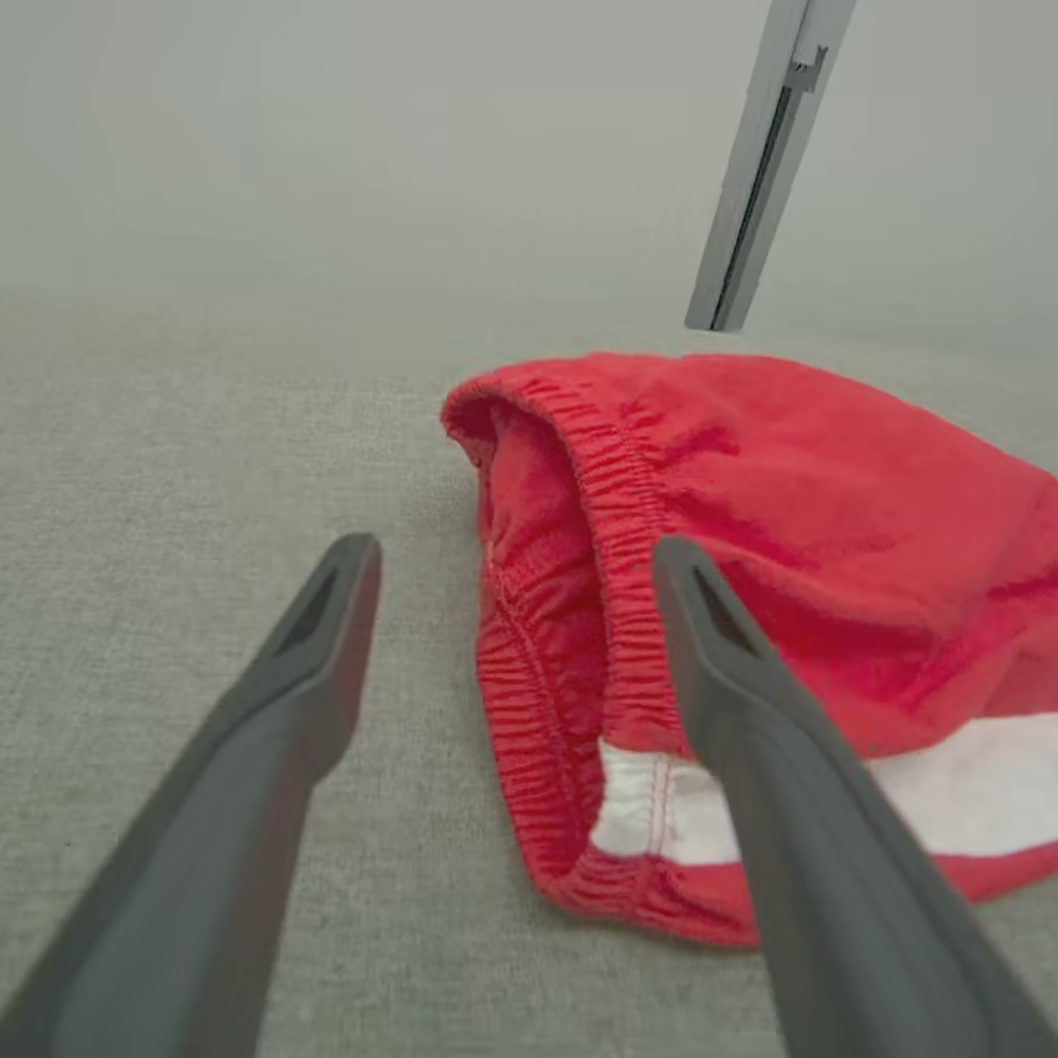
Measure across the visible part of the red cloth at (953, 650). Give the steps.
Physical span ~ 14.2 cm
Edges: (920, 410), (987, 895)
Span in pixels = sqrt((987 - 920)**2 + (895 - 410)**2) = 490 px
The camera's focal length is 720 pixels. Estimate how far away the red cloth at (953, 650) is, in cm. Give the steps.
Distance from the camera = focal length * physical span / span in pixels = 720 * 14.2 / 490 = 20.9 cm
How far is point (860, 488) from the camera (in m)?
0.201
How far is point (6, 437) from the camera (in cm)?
26.2
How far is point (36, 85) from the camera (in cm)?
57.3
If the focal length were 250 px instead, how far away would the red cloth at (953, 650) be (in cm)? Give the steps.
Distance from the camera = focal length * physical span / span in pixels = 250 * 14.2 / 490 = 7.2 cm
